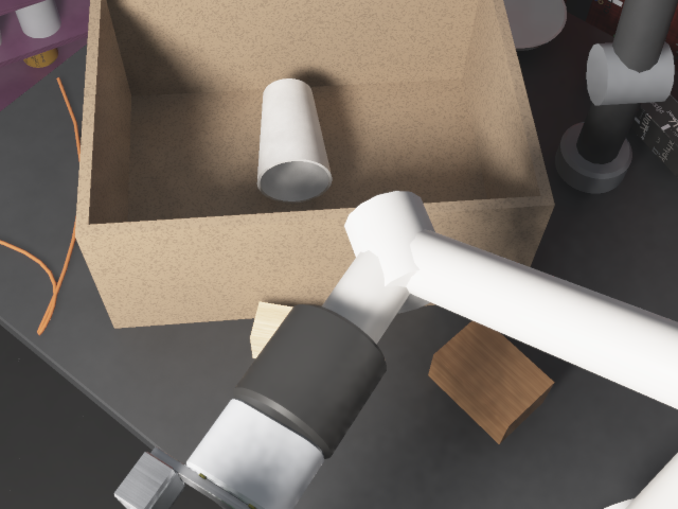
How far does the surface at (523, 295) lie from the point of view of this shot? Answer in a sentence.
It's 0.514 metres away.
Which would the camera see as farther away: the surface at (235, 84) or the block at (489, 379)? Answer in a sentence.
I think the surface at (235, 84).
Is the surface at (481, 333) or is the surface at (196, 508) the farther one from the camera? Tell me briefly.
Probably the surface at (196, 508).
